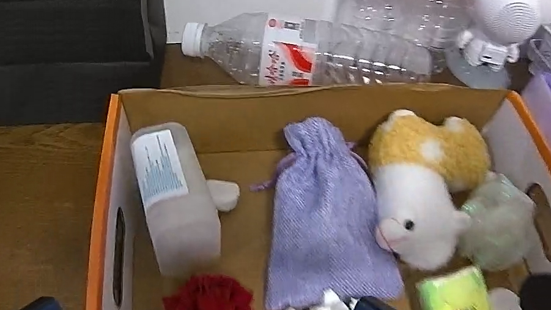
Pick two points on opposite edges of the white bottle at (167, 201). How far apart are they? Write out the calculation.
Real size ≈ 4.1 cm
Opposite edges: (143, 208), (209, 190)
Size in pixels = √((209 − 143)² + (208 − 190)²) = 68 px
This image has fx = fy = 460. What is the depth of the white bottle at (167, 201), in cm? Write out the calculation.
Depth = focal length × real size / size in pixels = 460 × 4.1 / 68 = 27.7 cm
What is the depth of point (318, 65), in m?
0.37
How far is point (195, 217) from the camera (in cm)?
26.9
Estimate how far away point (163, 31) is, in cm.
42.8
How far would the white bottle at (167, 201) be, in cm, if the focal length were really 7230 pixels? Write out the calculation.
Depth = focal length × real size / size in pixels = 7230 × 4.1 / 68 = 435.9 cm
